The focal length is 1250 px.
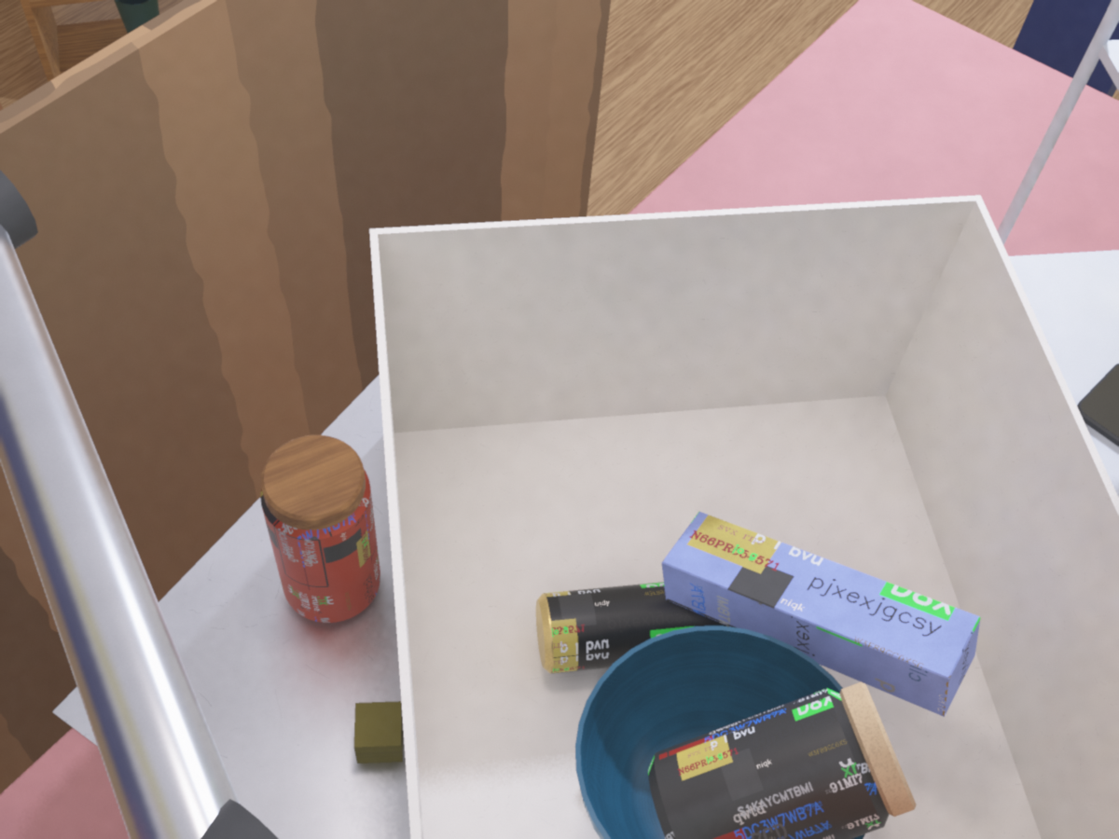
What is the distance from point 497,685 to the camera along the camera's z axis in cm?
83.4

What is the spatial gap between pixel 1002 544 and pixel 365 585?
42.3 cm

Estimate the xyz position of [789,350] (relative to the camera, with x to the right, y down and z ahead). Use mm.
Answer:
(171, -52, 928)

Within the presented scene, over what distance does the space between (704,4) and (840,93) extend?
4.707 feet

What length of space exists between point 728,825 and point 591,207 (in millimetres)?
1656

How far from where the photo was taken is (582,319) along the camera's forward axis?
86.5 centimetres

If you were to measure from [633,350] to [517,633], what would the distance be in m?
0.219

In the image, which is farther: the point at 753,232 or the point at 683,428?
the point at 683,428

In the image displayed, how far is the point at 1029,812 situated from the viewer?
0.807 m

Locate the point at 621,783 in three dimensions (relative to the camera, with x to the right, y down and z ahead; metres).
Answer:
(0.037, 0.219, 0.749)

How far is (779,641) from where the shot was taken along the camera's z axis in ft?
2.470

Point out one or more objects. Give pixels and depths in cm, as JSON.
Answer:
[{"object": "jar", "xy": [784, 774], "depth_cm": 63.9}, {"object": "cube", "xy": [379, 732], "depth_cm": 78.4}]

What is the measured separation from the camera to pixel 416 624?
857 millimetres

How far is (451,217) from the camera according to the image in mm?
1562

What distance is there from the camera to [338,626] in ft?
2.805

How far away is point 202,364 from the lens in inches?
51.13

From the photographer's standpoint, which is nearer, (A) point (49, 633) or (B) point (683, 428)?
(B) point (683, 428)

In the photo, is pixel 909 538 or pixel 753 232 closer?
pixel 753 232
